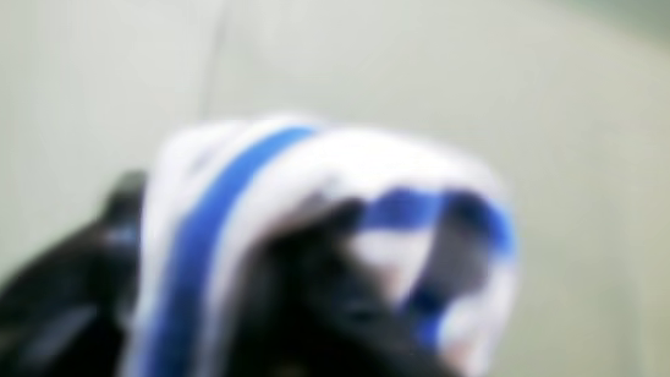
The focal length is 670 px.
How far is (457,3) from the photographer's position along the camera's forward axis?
1.454 feet

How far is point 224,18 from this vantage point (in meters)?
0.354

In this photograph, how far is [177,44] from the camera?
0.333m

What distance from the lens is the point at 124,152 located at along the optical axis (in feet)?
0.957

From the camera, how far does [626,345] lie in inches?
14.66

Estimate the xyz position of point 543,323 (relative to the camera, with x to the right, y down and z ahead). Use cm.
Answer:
(10.0, 6.8, 35.5)

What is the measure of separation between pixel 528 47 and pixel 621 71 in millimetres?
70

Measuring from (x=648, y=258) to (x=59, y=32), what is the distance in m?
0.336

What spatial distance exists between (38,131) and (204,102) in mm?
82

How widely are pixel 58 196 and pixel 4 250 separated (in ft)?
0.109

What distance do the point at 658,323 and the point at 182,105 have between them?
0.901 ft

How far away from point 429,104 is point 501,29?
91 millimetres

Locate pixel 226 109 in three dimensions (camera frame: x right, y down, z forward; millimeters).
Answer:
(-54, -39, 328)

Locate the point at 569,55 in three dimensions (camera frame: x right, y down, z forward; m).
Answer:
(0.140, -0.080, 0.464)

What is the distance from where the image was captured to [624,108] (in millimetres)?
462

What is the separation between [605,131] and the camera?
444 millimetres

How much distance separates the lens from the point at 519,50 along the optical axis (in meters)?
0.446

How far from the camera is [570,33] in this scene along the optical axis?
1.561 ft
